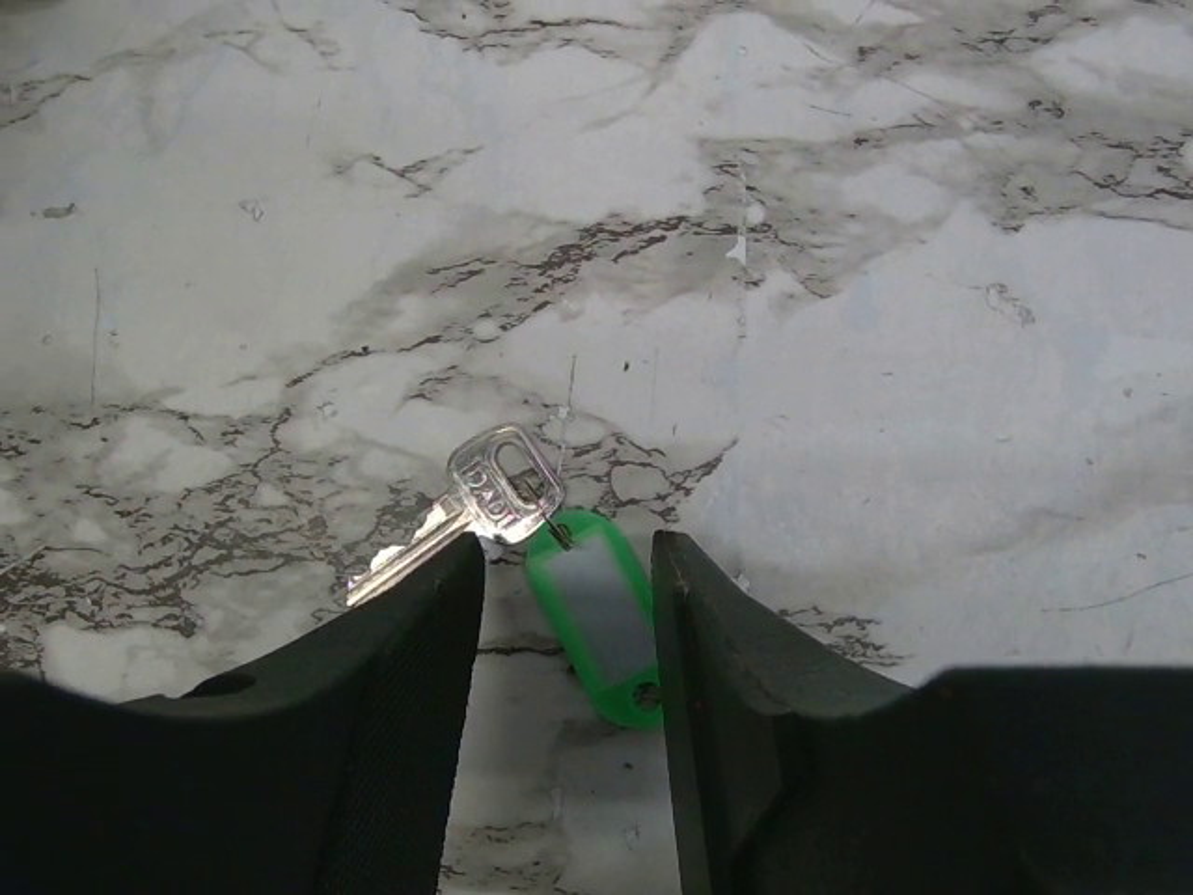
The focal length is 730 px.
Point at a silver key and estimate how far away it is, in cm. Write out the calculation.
Pixel: (466, 504)
Opposite edges: (347, 598), (544, 456)
Span in the image = √((544 - 347)² + (598 - 456)²) = 243 px
Actual span ≈ 5.3 cm
Distance = focal length × actual span / span in the image = 730 × 5.3 / 243 = 15.9 cm
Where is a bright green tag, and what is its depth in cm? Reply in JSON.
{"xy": [601, 612], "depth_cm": 15.7}
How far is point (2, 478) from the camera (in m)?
0.163
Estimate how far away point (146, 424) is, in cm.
16.3
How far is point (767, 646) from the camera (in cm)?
8.7
